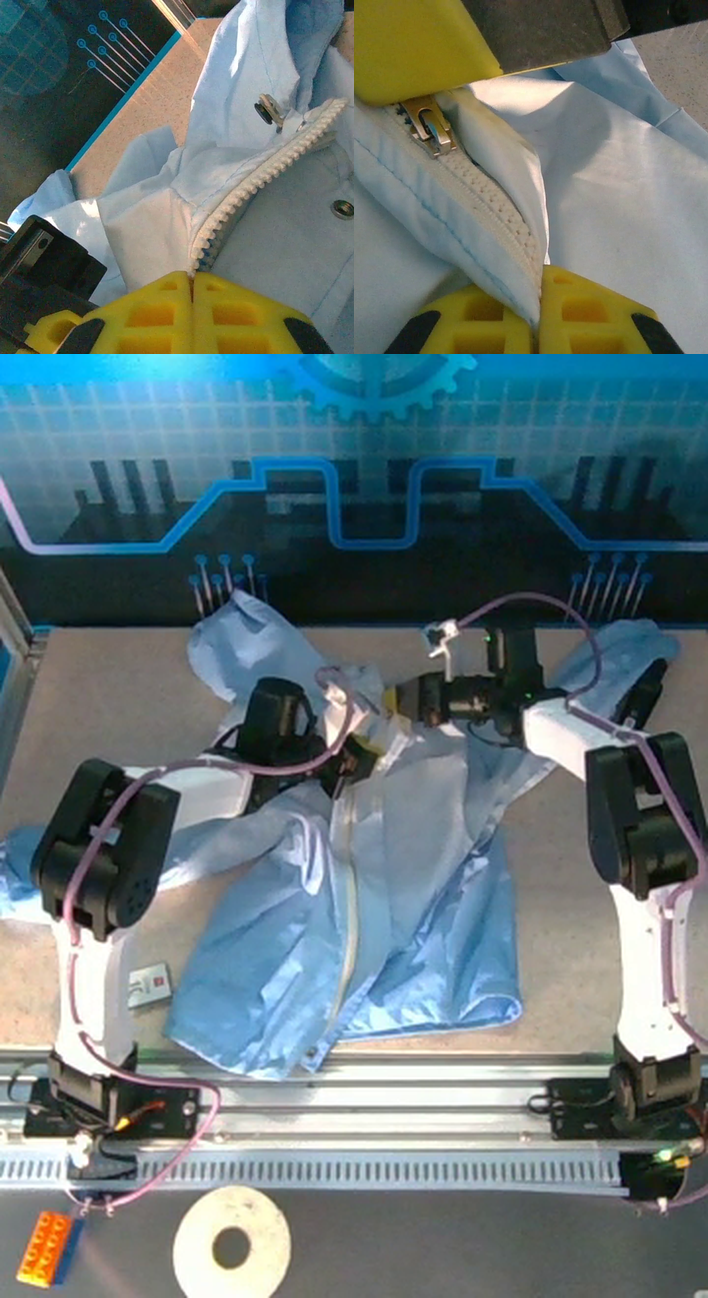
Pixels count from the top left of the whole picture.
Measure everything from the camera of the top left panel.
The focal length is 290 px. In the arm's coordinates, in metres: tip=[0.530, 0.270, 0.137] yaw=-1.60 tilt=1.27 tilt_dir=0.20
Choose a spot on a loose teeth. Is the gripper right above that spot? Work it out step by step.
Loose teeth: at (269, 173)
Going straight down, the gripper lands at: (319, 350)
Offset right in the picture ≈ 0.033 m (measured in the arm's xy plane; from this camera angle, the point appears left of the landing spot)
Offset up in the picture ≈ 0.033 m
Picture right, in the arm's axes = (cos(yaw), sin(yaw)) = (cos(-1.60), sin(-1.60)) = (-0.029, -1.000)
Picture up, in the arm's axes = (-sin(yaw), cos(yaw)) = (1.000, -0.029)
Move = offset right × picture right + offset up × picture up = 0.033 × (-0.029, -1.000) + 0.033 × (1.000, -0.029) = (0.032, -0.034) m
Goal = tip + move = (0.530, 0.270) + (0.032, -0.034) = (0.562, 0.236) m
Length of the move = √(0.032² + (-0.034)²) = 0.047 m
Lined up (within 0.02 m)? 0.047 ≥ 0.02, so no
